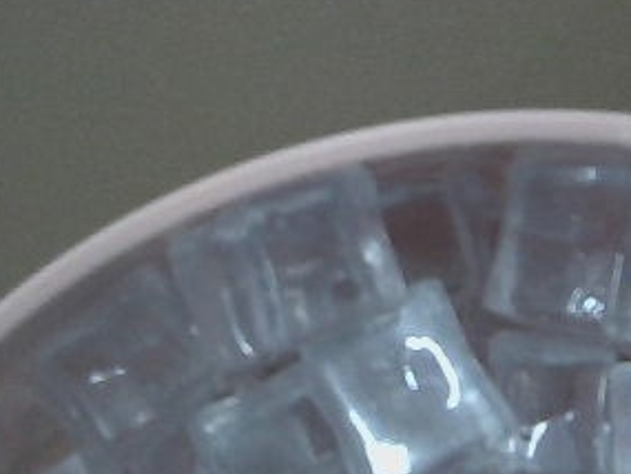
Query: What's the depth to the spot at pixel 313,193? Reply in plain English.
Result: It's about 13.6 cm away.
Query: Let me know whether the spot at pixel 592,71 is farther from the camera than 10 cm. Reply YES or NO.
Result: YES
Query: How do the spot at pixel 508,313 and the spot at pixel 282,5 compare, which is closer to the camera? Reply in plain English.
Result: The spot at pixel 508,313 is in front.
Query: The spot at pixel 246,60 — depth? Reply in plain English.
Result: 21.4 cm or so.
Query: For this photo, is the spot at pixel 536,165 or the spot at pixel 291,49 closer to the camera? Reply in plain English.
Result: The spot at pixel 536,165 is closer.
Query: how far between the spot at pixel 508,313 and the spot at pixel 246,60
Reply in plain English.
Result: About 8.7 cm, straight-line.
